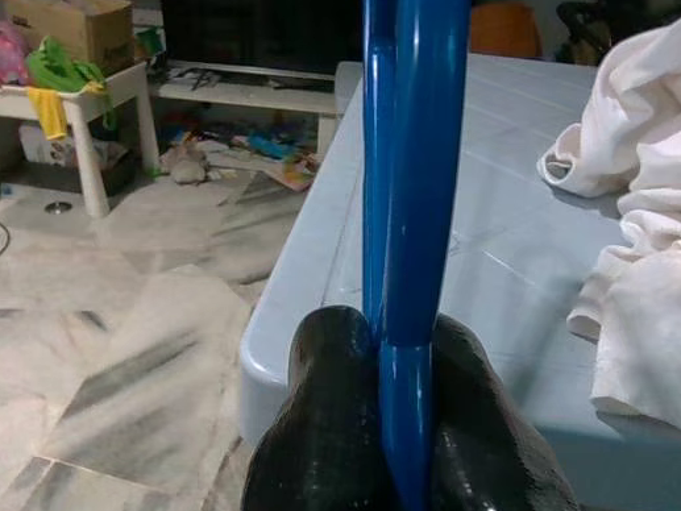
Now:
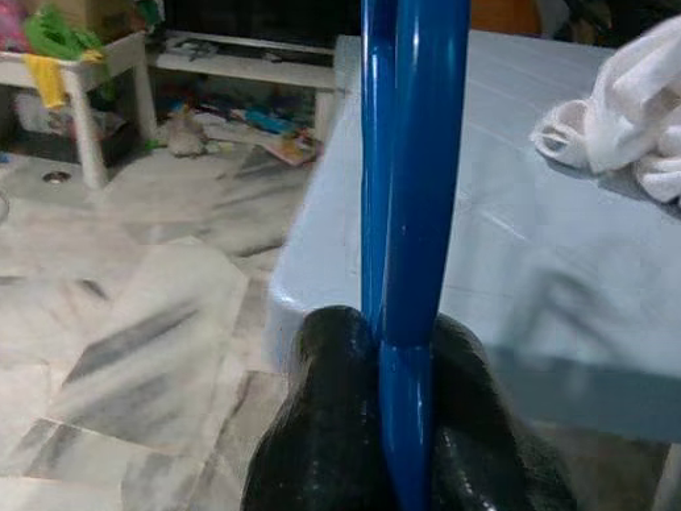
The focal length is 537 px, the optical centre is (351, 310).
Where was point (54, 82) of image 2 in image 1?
[56, 114]
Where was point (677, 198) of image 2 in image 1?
moved
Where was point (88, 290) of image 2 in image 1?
[88, 321]
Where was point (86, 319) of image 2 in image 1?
[84, 351]
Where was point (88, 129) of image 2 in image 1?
[90, 159]
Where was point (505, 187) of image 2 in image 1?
[508, 220]
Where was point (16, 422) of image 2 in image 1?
[10, 460]
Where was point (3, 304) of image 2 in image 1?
[1, 338]
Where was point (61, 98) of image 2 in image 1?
[63, 129]
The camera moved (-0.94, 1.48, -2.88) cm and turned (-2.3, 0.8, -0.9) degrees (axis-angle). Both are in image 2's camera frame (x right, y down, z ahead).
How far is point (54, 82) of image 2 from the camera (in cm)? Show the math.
In image 1: (56, 114)
Lens distortion: small
With the camera's turn undone = (56, 114) rotated by (2.3, -0.8, 0.9) degrees = (45, 83)
Parallax in x = 45 − 54 = -9 px, too small to triangulate
Depth ≈ 140.5 cm
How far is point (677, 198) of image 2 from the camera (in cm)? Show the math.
In image 1: it moved, so can't triangulate
Depth ≈ 34.5 cm
